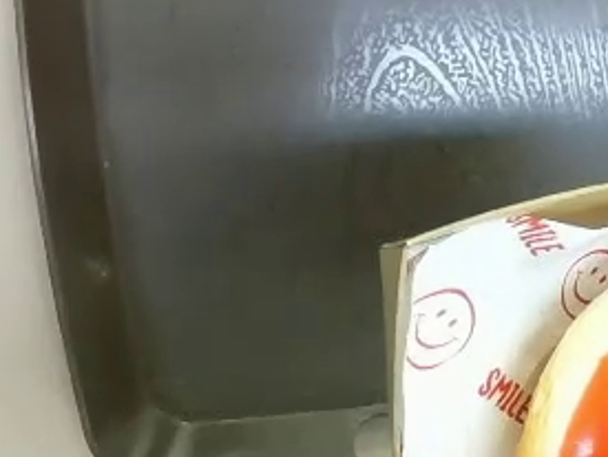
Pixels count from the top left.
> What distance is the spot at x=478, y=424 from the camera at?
15.2 cm
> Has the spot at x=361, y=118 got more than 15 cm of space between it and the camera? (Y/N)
Y
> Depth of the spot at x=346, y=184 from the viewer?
29.8 cm
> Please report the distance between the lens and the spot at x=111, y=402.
30.4 cm
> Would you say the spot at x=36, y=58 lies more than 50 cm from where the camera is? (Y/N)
N
